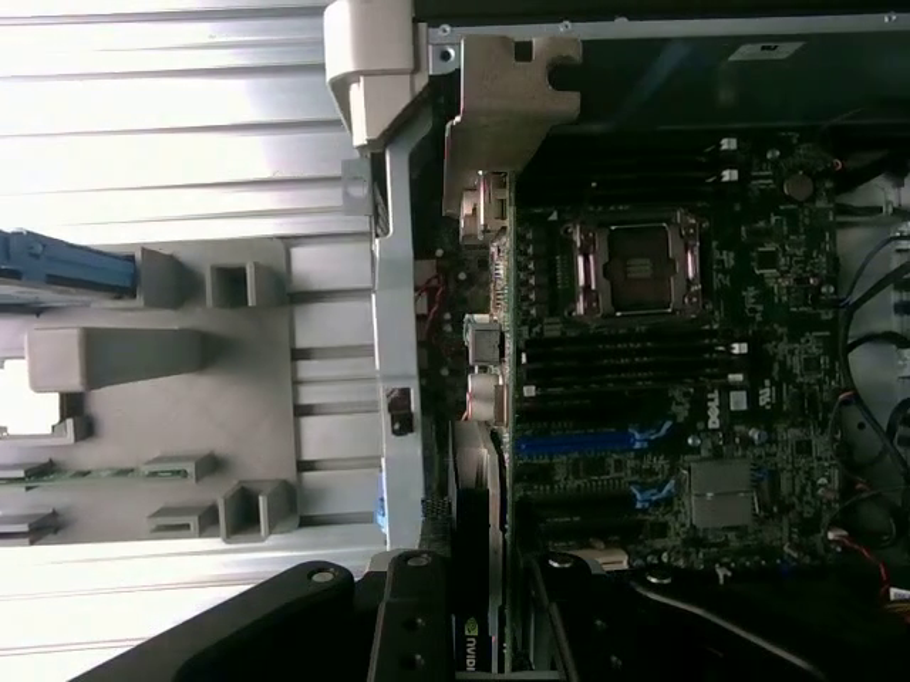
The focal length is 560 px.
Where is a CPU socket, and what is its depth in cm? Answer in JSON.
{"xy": [636, 259], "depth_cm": 38.0}
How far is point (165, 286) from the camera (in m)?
0.376
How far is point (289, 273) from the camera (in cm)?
39.7
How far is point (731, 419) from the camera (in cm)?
38.9
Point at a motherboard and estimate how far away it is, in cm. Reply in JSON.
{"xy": [664, 266], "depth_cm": 38.1}
